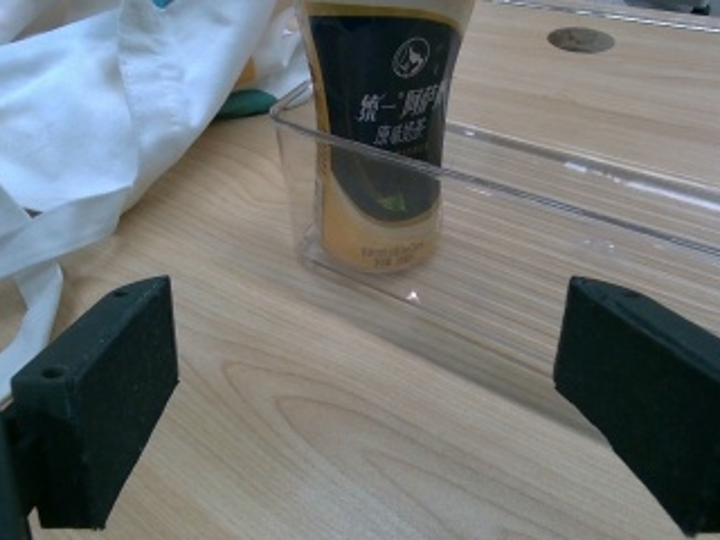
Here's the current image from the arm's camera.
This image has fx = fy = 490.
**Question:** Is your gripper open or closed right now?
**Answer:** My gripper is open.

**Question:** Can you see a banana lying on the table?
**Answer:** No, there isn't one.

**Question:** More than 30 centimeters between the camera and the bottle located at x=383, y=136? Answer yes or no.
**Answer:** no

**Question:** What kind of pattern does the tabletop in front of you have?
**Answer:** The tabletop has a light wood-grain pattern with curving lines.

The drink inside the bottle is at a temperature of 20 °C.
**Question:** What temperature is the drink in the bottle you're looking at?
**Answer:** The drink is at 20 °C.

